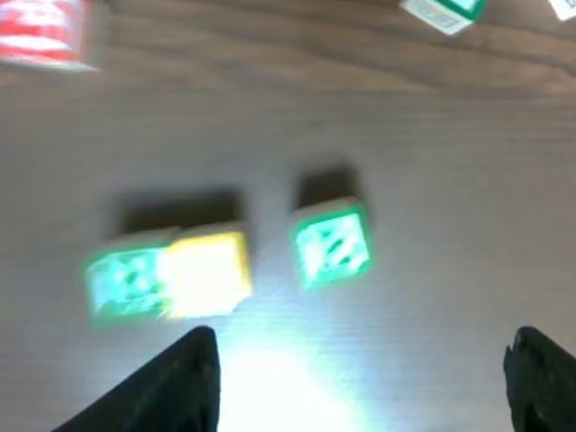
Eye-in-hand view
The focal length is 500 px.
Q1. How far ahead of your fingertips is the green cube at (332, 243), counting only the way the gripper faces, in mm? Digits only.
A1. 112

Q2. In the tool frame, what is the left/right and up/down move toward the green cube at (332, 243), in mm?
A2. 11 left, then 48 down

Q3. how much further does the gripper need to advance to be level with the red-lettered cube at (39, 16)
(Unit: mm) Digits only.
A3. 129

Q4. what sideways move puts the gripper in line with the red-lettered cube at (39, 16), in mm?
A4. 124 left

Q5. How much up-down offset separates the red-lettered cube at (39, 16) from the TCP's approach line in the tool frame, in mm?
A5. 45 up

